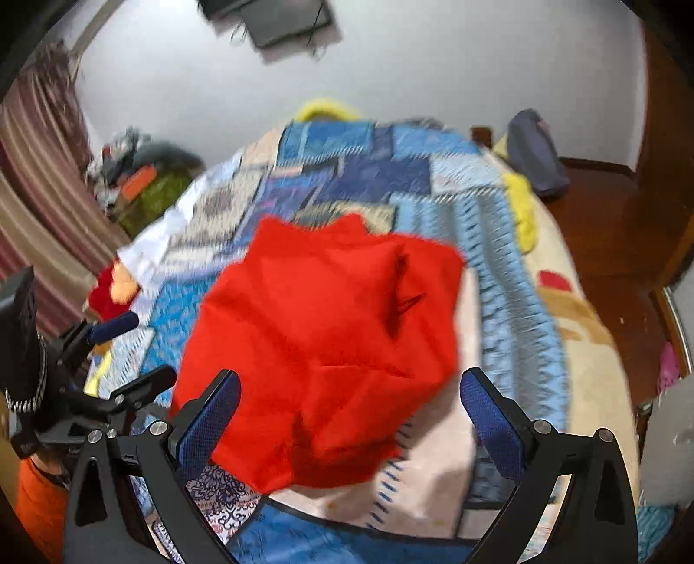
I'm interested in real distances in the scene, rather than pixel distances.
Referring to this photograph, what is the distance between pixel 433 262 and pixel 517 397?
0.14 meters

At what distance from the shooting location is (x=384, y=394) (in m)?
0.15

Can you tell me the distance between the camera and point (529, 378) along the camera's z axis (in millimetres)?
179

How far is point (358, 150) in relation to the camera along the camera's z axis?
0.56m

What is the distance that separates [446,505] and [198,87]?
6.073 feet

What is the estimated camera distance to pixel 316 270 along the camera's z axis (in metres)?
0.23

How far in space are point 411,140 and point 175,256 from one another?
62.9 centimetres

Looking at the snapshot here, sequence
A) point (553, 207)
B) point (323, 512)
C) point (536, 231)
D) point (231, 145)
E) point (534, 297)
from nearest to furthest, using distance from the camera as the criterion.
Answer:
point (323, 512) → point (534, 297) → point (536, 231) → point (553, 207) → point (231, 145)

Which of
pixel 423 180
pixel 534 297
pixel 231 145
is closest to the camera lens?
pixel 534 297

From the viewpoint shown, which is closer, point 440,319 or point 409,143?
point 440,319

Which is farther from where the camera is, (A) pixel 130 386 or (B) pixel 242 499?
(B) pixel 242 499

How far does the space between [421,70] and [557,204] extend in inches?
37.72

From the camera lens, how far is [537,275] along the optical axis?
309 mm

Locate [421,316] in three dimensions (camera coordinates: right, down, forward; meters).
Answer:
(0.062, 0.021, 0.227)

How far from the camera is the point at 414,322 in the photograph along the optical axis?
0.737 ft

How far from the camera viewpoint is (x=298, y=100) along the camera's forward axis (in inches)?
44.47

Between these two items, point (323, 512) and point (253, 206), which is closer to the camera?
point (323, 512)

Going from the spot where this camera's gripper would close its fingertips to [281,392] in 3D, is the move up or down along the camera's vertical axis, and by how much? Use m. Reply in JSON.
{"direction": "down", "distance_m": 0.041}

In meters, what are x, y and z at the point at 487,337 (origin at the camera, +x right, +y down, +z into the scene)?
(0.123, 0.040, 0.216)

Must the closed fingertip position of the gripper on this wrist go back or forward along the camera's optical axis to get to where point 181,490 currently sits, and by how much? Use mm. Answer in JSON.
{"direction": "back", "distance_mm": 89}

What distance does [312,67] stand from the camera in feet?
3.19

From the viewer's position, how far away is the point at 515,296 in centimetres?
23.5

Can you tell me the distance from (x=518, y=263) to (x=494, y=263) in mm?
38

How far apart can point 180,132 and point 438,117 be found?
1.57m

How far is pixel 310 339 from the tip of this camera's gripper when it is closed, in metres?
0.08

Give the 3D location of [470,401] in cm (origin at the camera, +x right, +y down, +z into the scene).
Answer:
(5.0, 4.5, 9.6)

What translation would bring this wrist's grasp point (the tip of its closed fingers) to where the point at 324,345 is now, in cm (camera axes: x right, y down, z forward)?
(-2.1, 0.3, 6.8)
